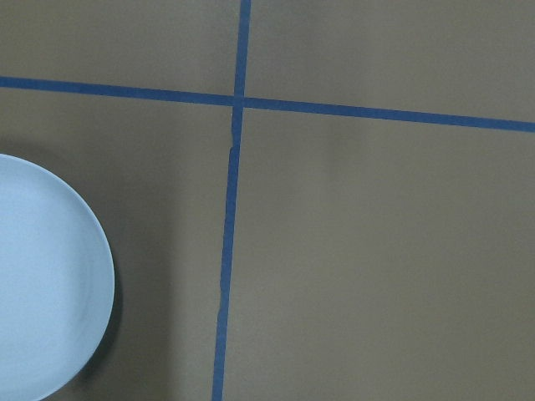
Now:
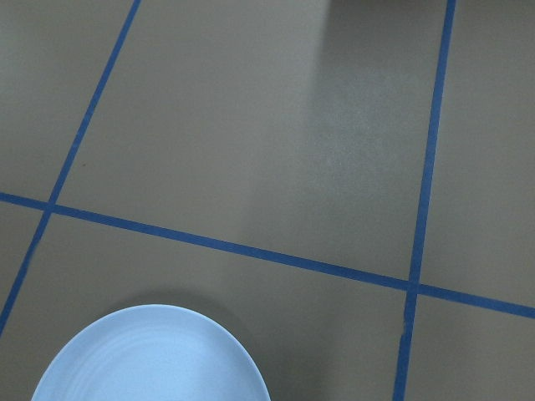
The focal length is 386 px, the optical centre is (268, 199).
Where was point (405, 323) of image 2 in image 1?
[233, 137]
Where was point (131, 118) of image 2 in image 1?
out of view
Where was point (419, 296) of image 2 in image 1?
[244, 109]
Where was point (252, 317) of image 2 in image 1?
[80, 155]
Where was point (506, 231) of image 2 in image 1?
[326, 35]
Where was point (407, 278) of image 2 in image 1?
[232, 94]
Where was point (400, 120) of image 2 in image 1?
out of view
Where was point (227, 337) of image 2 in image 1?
[50, 174]
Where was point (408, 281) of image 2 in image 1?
[233, 96]
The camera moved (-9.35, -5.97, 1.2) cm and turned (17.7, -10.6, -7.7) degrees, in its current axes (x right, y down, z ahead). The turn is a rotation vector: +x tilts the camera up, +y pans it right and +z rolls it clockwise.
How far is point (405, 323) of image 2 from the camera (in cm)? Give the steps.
Match in image 1: (233, 137)
Lens distortion: small
With the camera's turn undone = (233, 137) rotated by (-17.7, 10.6, 7.7) degrees = (306, 258)
Parallax in x = 306 - 405 = -99 px
Pixels from centre = 306 - 268 = 38 px
Depth = (focal length × move right - pixels from centre × move ahead) / parallax = (386 × (-9.35) - 38 × 1.2) / (-99) = (-3609.1 - 45.6) / (-99) = -3654.7 / (-99) = 36.9 cm
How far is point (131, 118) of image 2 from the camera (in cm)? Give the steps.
Match in image 1: out of view, so can't triangulate
Depth ≈ 45.9 cm
